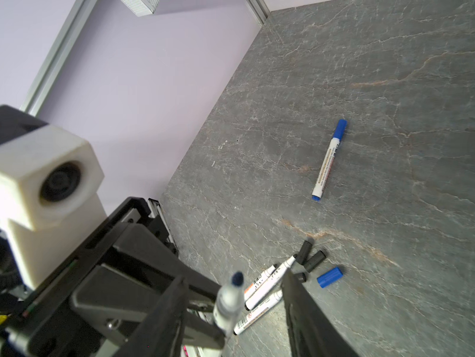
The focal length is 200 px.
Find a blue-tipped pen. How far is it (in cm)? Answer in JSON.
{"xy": [226, 304], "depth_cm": 9.8}
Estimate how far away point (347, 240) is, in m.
0.290
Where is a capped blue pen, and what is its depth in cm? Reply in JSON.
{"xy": [329, 161], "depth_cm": 33.5}
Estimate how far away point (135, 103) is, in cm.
58.2
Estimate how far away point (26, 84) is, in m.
0.457
